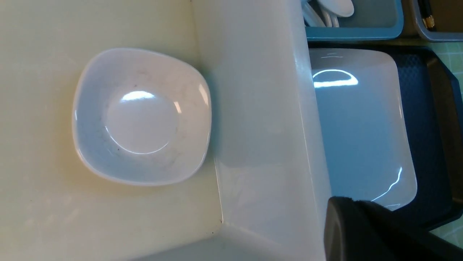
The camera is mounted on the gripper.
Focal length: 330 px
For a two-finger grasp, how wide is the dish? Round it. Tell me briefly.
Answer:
The span of the dish from edge to edge is 13 cm.
